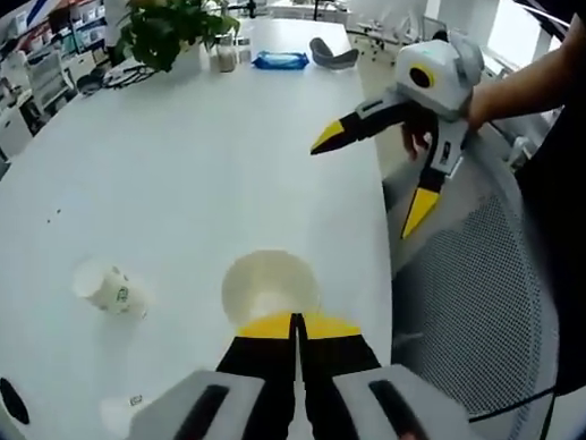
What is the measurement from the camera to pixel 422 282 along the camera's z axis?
285 millimetres

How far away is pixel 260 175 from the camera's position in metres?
0.381

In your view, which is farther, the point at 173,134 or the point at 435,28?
the point at 435,28

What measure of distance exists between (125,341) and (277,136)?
16.81 inches

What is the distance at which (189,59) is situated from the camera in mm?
587

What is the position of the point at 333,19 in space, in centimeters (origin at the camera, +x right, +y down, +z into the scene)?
(53.7, -258.0, 228.4)

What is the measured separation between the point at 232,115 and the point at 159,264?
357 millimetres

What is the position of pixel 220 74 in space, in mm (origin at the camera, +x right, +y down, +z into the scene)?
(-230, -450, 625)

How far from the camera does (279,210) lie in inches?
13.50

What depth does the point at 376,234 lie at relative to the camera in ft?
1.076

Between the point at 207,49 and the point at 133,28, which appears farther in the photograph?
the point at 207,49

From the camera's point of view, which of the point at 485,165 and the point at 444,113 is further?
the point at 485,165

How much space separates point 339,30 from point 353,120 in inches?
57.81

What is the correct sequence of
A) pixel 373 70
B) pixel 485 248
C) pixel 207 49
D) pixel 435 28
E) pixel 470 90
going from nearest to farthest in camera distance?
pixel 470 90 → pixel 485 248 → pixel 207 49 → pixel 435 28 → pixel 373 70

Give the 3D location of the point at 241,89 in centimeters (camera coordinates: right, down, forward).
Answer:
(-13.7, -34.5, 55.9)

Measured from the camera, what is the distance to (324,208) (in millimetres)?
349

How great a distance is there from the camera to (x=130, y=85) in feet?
2.022

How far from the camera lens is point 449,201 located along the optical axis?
0.291m

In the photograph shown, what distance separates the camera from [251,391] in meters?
0.052

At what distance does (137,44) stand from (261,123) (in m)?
0.499

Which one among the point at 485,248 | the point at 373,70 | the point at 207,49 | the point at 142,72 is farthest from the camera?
the point at 373,70

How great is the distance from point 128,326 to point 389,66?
4.017 metres

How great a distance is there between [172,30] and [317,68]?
1.561 ft
